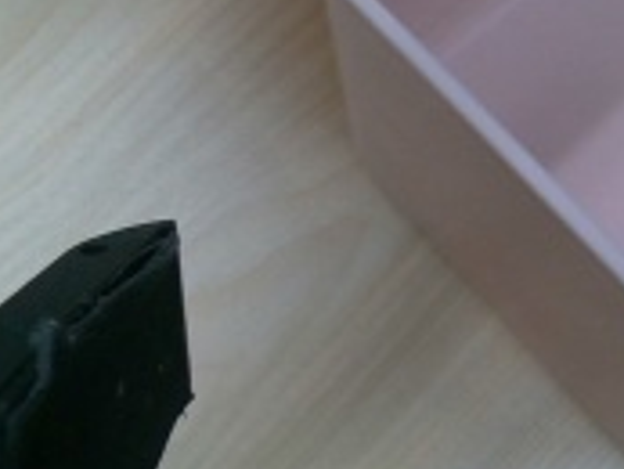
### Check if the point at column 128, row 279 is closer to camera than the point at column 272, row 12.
Yes.

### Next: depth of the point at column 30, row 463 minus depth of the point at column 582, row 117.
Approximately -155 mm.

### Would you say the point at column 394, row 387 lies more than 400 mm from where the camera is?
No.

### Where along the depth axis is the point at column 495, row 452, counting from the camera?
Approximately 214 mm.

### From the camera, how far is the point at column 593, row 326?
Approximately 134 mm.

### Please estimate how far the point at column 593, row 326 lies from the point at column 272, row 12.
Approximately 149 mm.

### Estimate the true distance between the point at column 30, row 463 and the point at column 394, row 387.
Approximately 160 mm.

